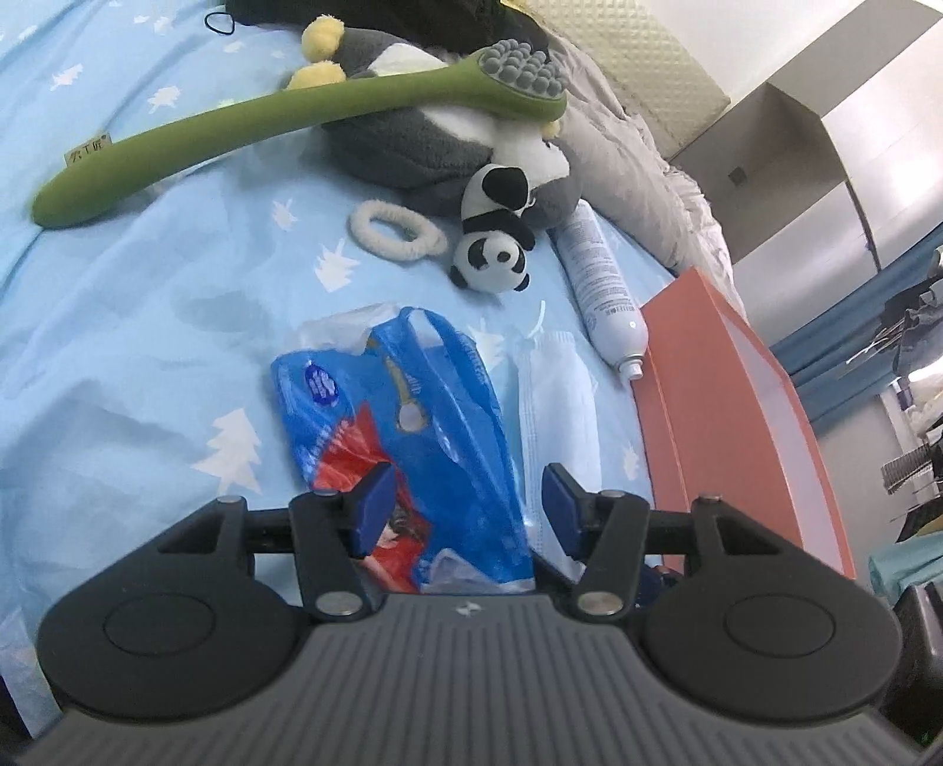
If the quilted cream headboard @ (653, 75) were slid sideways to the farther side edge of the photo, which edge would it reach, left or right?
left
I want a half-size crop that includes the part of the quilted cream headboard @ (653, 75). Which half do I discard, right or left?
left
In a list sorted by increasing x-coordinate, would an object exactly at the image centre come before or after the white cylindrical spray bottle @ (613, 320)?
before
